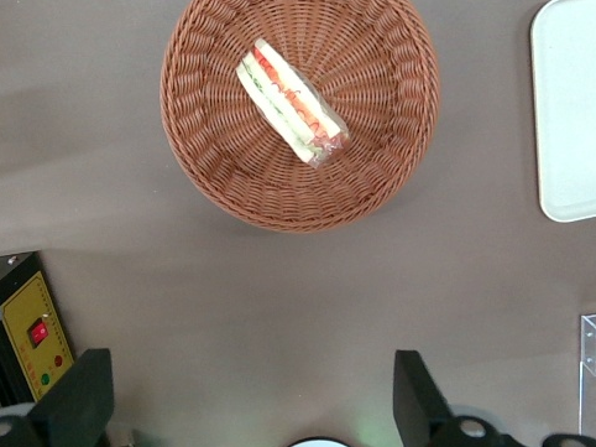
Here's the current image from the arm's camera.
Input: A snug case is made for the round reddish-brown woven basket near (204, 160) and another for the sandwich. Which case should the gripper reach for to store the sandwich, the smaller box or the bigger box?
A) the bigger box
B) the smaller box
Output: B) the smaller box
Input: Claim one says the round reddish-brown woven basket near (204, 160) is the smaller object; claim two says the sandwich is the smaller object. Which is right, claim two or claim one?
A) claim one
B) claim two
Output: B) claim two
Input: In a selfie-style mirrored version of this photo, is the round reddish-brown woven basket near (204, 160) on the right side?
A) yes
B) no
Output: A) yes
Input: Imagine arms parked at each side of the frame. Which arm, right or left, would need to stretch less to reach the round reddish-brown woven basket near (204, 160)?
A) right
B) left
Output: B) left
